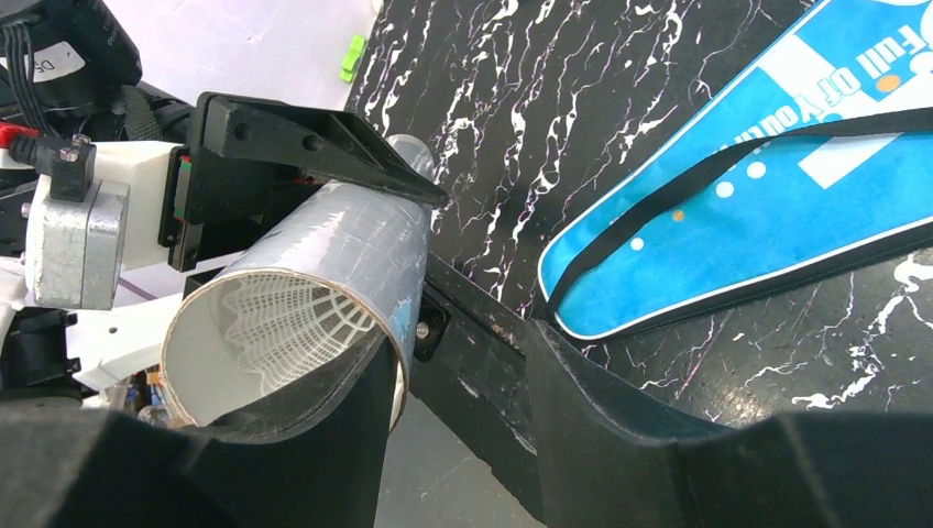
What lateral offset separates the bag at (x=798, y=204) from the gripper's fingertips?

9.1in to the right.

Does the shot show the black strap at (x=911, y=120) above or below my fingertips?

Above.

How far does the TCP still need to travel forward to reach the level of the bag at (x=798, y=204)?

6.5in.

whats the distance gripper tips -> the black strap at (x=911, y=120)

13.1in.

